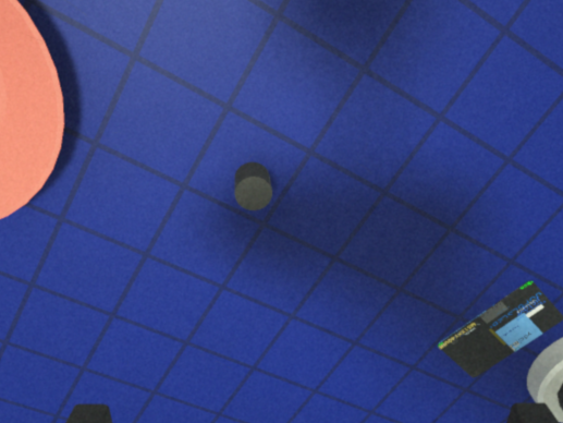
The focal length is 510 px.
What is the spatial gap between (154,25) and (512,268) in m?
0.291

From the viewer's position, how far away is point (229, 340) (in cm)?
38.0

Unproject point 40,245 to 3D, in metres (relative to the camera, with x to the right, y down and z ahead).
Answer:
(-0.156, 0.022, 0.329)

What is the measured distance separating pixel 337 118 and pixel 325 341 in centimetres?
17.5

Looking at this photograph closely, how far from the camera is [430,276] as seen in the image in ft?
1.208

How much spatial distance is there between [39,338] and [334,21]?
0.294 meters

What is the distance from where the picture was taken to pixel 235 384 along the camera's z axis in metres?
0.402

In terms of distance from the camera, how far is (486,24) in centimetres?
28.9

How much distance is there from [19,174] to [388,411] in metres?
0.338

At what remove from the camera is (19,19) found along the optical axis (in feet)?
0.808

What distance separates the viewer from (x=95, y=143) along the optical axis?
30.0cm

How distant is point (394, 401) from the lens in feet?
1.400

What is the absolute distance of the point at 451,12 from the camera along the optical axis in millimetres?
284

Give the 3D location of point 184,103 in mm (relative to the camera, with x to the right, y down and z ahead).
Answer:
(-56, -62, 294)

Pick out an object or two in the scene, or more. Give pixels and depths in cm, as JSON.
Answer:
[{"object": "card", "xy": [501, 329], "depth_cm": 39.8}, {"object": "cap", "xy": [253, 186], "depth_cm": 29.8}]
